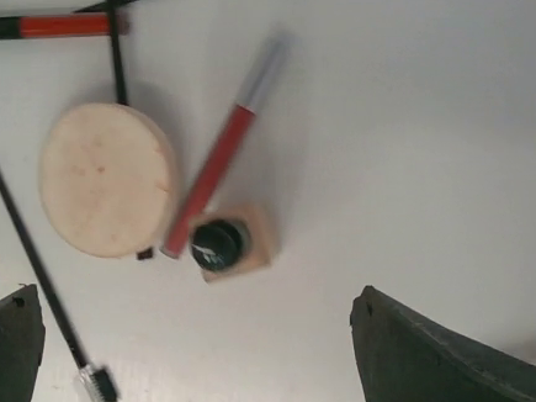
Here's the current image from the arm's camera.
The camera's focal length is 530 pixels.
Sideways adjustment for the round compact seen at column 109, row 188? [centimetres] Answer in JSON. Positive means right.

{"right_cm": -5.1}

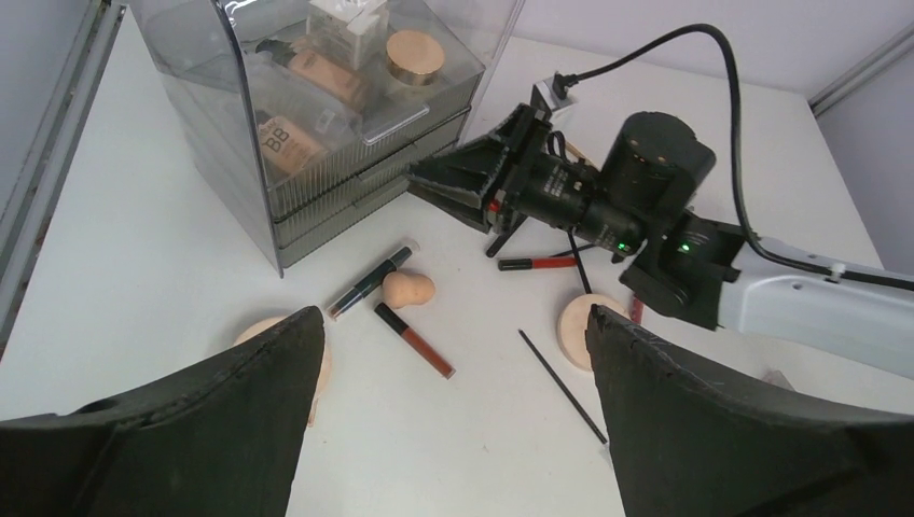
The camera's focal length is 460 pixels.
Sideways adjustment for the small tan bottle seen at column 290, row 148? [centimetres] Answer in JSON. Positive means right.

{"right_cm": -13.2}

